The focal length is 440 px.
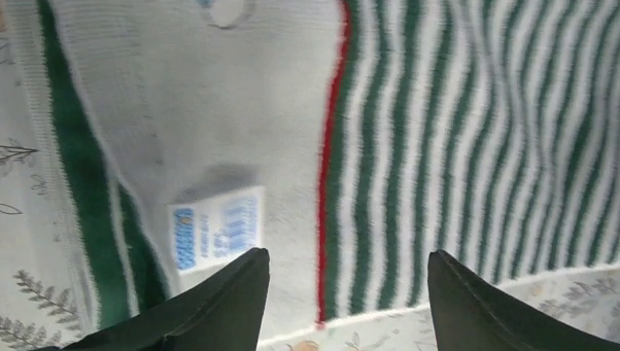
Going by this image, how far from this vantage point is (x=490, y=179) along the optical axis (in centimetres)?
26.0

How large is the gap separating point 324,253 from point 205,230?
6.2 cm

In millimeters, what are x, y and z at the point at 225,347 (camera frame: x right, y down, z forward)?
(-19, 39, 101)

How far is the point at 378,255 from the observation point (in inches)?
9.31

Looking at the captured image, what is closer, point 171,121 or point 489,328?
point 489,328

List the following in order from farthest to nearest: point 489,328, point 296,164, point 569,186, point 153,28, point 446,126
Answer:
point 569,186
point 446,126
point 296,164
point 153,28
point 489,328

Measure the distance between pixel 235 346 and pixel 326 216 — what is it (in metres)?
0.113

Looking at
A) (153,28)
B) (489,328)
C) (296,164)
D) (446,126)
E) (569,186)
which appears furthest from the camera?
(569,186)

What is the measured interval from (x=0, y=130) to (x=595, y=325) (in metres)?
0.450

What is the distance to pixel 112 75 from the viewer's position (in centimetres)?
17.6

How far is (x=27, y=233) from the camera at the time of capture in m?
0.184

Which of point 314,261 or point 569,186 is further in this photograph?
point 569,186

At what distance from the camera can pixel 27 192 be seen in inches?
7.08

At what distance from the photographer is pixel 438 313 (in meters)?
0.127

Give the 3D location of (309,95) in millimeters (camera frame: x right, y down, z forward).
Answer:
(0, -35, 196)

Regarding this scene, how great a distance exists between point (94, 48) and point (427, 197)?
17.1 cm

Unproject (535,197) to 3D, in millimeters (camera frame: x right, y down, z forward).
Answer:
(150, 14, 281)

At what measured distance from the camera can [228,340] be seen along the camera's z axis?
0.104 m

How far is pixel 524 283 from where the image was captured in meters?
0.308

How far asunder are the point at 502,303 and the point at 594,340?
0.022m

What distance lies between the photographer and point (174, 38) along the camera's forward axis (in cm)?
17.5

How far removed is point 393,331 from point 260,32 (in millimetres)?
198

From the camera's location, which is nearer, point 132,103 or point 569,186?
point 132,103
